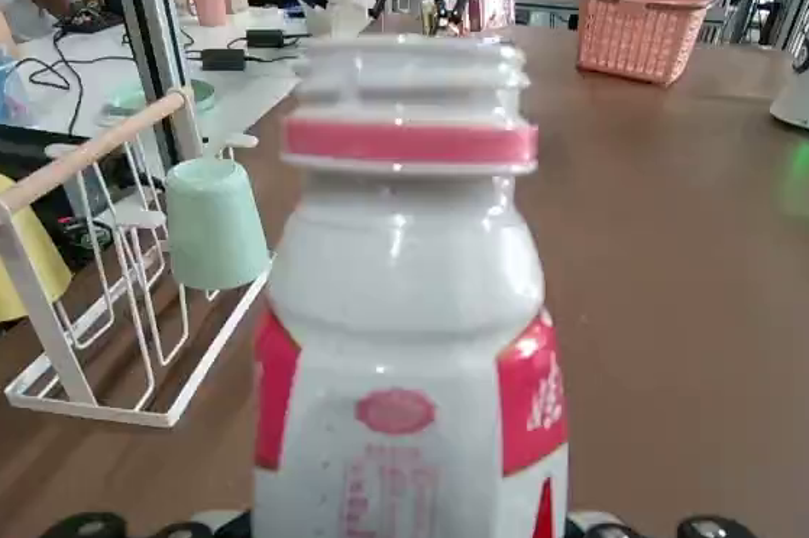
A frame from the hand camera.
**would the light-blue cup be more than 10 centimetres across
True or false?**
false

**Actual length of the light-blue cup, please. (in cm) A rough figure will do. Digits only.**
10

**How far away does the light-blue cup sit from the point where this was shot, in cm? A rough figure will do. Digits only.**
42

